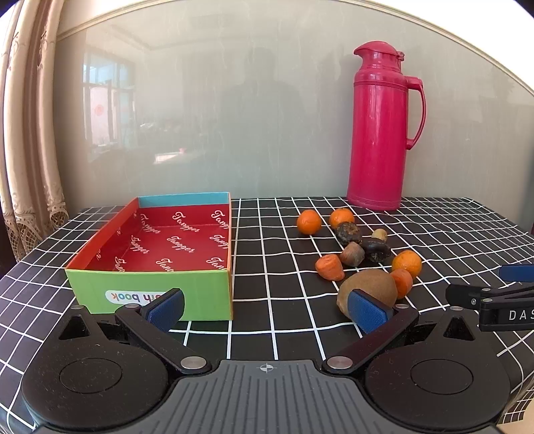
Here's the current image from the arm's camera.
Where would the kiwi be in the camera's coordinate system (x right, y down, z forward)? Give x, y, z in m.
=> (0.100, 0.047, 0.207)
